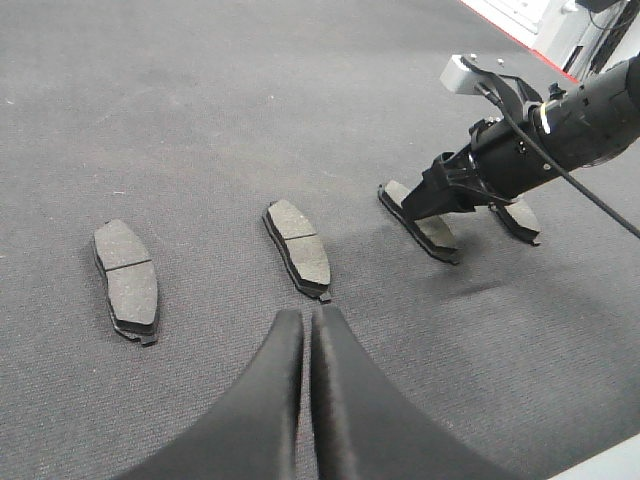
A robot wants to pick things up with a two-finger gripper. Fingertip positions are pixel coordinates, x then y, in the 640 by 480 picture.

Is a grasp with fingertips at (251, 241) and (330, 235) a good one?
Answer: Yes

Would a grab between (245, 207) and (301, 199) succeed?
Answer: No

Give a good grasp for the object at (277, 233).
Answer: [[267, 253], [327, 243]]

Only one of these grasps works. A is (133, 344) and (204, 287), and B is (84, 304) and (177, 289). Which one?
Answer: B

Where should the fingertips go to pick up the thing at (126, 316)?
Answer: [[86, 287], [167, 269]]

